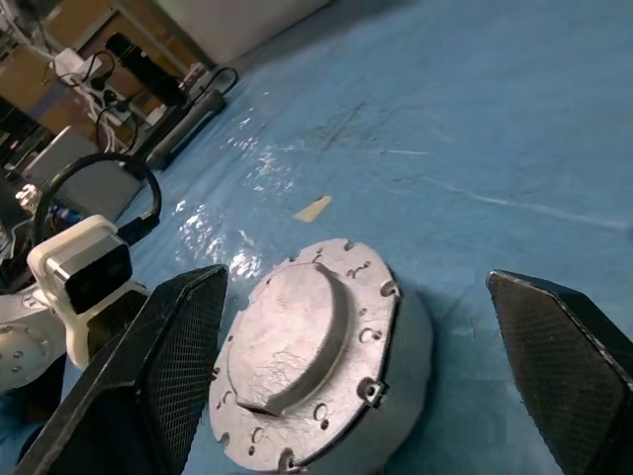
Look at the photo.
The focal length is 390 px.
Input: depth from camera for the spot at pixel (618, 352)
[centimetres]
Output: The spot at pixel (618, 352) sits about 6.2 cm away.
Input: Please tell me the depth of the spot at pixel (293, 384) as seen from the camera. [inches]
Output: 4.7 in, roughly.
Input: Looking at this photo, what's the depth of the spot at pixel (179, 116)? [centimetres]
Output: 82.6 cm.
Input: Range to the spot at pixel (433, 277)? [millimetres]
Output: Its depth is about 171 mm.
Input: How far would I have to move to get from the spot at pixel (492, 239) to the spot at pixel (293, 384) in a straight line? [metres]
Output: ~0.102 m
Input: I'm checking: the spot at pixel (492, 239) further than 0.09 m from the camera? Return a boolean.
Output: true
